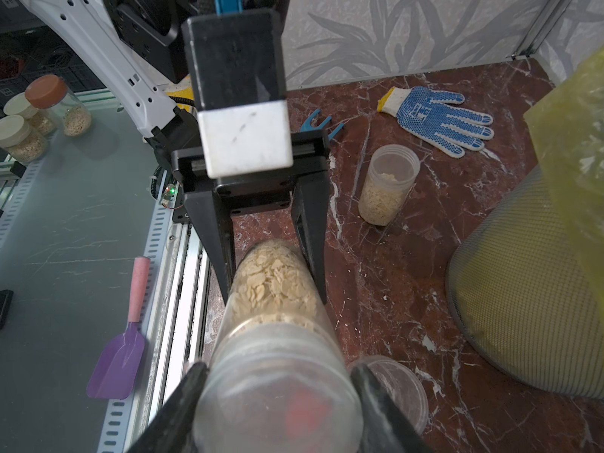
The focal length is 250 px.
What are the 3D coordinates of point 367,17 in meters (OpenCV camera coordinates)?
(0.143, -0.441, 0.599)

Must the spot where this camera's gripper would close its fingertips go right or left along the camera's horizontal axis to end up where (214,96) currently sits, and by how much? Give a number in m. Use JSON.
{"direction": "left", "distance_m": 0.018}

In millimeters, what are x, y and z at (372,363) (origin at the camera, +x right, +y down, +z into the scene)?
(70, 129, 266)

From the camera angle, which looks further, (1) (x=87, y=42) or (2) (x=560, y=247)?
(1) (x=87, y=42)

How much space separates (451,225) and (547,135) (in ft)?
0.877

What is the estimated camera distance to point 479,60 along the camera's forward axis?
27.78 inches

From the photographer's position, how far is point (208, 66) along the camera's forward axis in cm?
7.7

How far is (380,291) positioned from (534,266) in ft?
0.654

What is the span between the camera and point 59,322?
15.97 inches

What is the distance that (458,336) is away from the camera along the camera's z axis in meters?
0.388

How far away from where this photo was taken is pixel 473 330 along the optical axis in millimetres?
363

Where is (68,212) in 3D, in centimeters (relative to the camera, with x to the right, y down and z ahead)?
(-51.1, -2.8, 50.5)

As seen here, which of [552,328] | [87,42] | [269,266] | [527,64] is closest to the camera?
[269,266]

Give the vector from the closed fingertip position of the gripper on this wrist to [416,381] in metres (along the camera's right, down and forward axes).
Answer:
(0.118, 0.089, 0.164)

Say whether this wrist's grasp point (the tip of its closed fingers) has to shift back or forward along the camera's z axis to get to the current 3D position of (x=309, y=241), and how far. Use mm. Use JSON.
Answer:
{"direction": "forward", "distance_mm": 68}

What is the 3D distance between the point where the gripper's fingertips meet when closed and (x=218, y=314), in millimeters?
347

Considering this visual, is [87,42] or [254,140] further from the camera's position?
[87,42]

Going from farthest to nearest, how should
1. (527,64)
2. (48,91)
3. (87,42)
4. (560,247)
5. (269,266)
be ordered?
(527,64) → (48,91) → (87,42) → (560,247) → (269,266)

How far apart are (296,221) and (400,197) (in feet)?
0.855

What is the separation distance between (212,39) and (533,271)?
0.989ft

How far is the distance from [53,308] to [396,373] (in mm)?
568

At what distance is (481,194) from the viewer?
487 mm

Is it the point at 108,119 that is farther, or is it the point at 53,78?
the point at 108,119

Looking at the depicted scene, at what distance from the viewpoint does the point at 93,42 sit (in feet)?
0.968

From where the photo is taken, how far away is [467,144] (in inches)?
20.70

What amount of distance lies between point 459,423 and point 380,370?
0.574ft

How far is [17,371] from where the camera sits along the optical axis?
37.3cm
